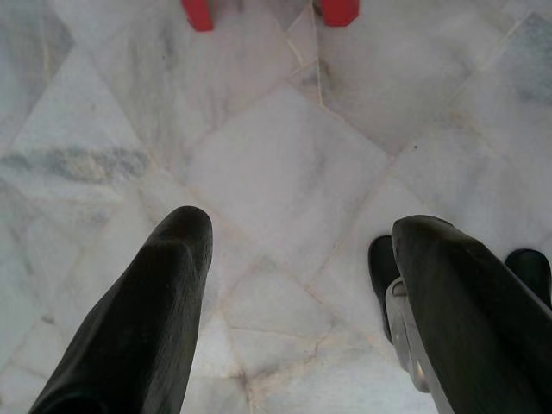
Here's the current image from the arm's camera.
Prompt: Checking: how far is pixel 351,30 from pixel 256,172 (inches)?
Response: I get 12.5 in.

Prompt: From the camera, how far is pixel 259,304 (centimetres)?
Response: Looks like 65.8 cm.

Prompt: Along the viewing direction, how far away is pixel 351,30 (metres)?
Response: Estimated at 0.649 m.

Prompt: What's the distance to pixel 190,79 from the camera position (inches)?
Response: 27.8 in.

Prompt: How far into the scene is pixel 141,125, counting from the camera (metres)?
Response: Roughly 0.723 m from the viewpoint.

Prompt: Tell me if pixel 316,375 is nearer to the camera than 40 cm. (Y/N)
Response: N

